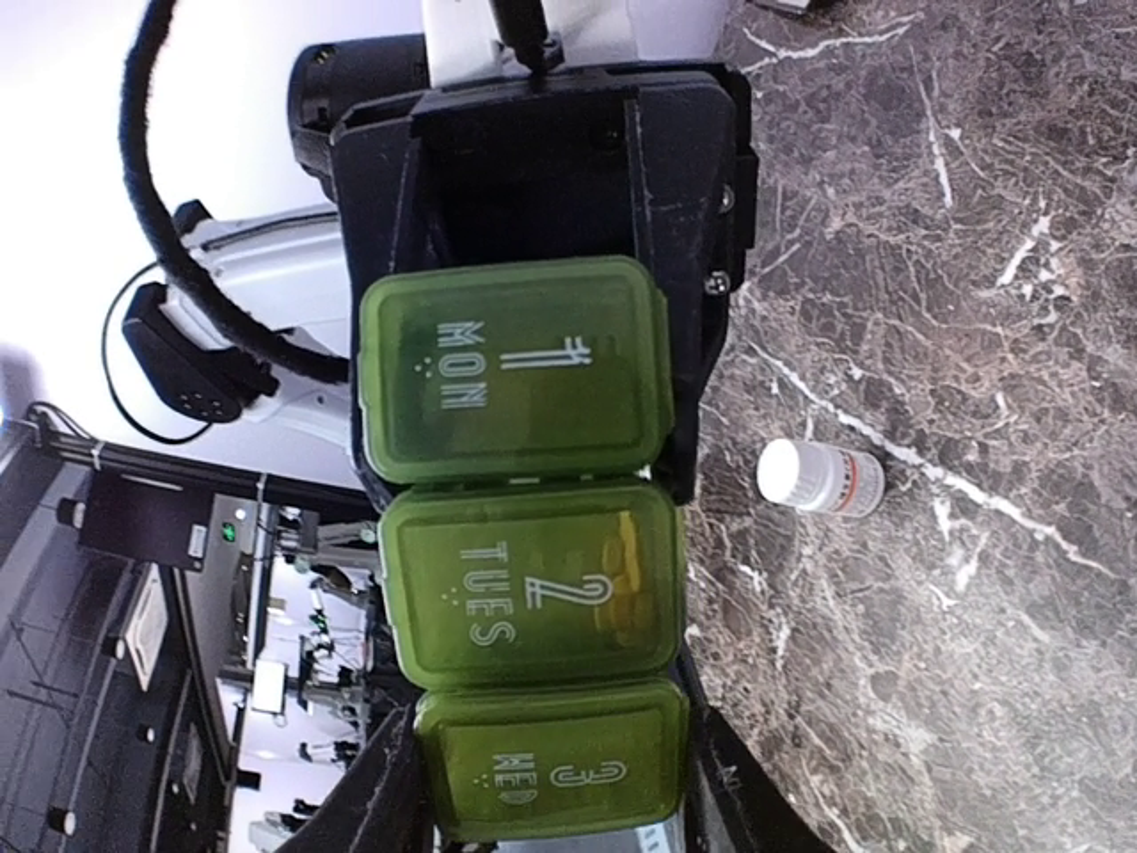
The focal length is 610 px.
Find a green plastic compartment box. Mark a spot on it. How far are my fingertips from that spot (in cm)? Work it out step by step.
Where the fingertips would meet: pixel (554, 736), depth: about 9.4 cm
Green plastic compartment box: pixel (519, 368), depth: about 7.8 cm
Forward = object depth - fingertip depth = 7.8 - 9.4 = -1.6 cm
Right of the fingertips: about -0.5 cm
Down from the fingertips: about -6.0 cm
Total distance = sqrt(forward^2 + right^2 + down^2) = sqrt((-1.6)^2 + (-0.5)^2 + (-6.0)^2) = 6.2 cm
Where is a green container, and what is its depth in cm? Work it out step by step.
Position in the image: (526, 585)
Edges: (385, 592), (681, 577)
Size in pixels = sqrt((681 - 385)^2 + (592 - 577)^2) = 296 px
True size: about 4.1 cm
Depth = focal length * true size / size in pixels = 610 * 4.1 / 296 = 8.4 cm
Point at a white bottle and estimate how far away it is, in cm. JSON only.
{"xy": [807, 475], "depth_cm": 24.8}
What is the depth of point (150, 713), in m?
4.050
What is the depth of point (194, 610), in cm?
514.1
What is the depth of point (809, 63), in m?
0.359
